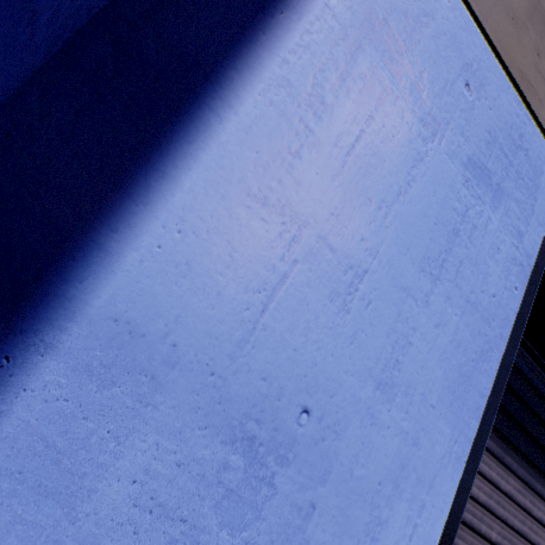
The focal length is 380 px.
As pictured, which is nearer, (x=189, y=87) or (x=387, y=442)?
(x=189, y=87)

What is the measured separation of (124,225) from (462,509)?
1650mm

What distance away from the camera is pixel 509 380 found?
2436 millimetres

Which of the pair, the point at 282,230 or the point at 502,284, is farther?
the point at 502,284

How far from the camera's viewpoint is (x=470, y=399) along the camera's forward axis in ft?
5.36

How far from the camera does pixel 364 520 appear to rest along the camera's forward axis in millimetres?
1298

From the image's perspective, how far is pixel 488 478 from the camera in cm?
229

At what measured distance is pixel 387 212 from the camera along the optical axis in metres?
1.40

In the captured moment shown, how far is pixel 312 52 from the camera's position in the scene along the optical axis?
1.22m

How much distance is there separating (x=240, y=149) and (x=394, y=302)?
77 centimetres

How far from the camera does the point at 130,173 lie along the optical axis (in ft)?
2.95

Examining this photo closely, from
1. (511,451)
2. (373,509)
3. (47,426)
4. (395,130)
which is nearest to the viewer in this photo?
(47,426)

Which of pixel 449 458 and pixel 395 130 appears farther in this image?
pixel 449 458

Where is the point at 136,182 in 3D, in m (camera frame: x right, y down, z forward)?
(-0.34, -0.22, 0.91)

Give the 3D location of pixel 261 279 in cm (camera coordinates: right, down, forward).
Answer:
(-4, 2, 110)

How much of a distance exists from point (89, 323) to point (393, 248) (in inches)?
40.9

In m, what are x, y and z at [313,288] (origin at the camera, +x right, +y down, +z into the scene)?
(0.12, 0.05, 1.20)

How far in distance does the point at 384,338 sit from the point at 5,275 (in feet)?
3.79

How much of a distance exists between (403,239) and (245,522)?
1051 millimetres

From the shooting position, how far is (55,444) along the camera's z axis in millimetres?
798

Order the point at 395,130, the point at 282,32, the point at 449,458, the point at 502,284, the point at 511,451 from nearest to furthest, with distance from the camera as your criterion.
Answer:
1. the point at 282,32
2. the point at 395,130
3. the point at 449,458
4. the point at 502,284
5. the point at 511,451

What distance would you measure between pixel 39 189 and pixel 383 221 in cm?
108

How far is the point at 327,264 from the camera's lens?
1238 millimetres
